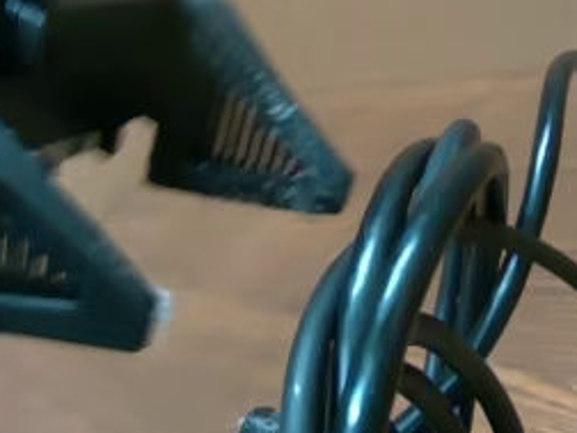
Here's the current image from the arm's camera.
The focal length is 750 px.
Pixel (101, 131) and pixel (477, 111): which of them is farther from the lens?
Pixel (477, 111)
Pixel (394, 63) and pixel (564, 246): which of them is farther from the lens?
Pixel (394, 63)
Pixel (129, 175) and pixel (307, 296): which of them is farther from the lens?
Pixel (129, 175)
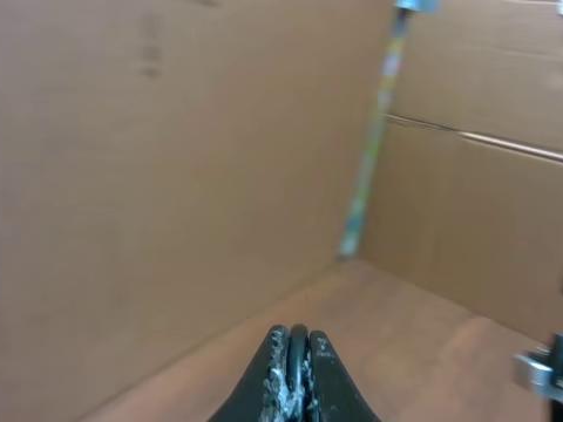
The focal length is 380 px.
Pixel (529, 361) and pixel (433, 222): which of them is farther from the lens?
Pixel (433, 222)
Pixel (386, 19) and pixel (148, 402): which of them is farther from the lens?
Pixel (386, 19)
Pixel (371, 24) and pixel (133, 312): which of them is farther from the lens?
Pixel (371, 24)
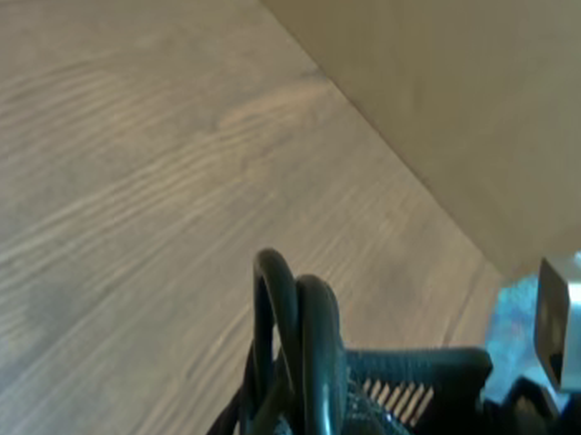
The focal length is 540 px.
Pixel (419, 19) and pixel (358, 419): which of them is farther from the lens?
Pixel (419, 19)
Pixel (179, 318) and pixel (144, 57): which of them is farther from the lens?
Pixel (144, 57)
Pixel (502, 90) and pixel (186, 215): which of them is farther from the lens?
Pixel (502, 90)
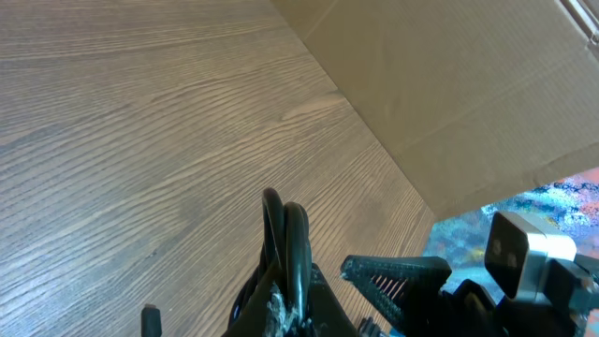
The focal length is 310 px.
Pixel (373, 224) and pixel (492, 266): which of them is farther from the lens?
Pixel (373, 224)
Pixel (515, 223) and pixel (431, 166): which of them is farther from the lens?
Pixel (431, 166)
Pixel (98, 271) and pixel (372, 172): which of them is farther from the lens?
Pixel (372, 172)
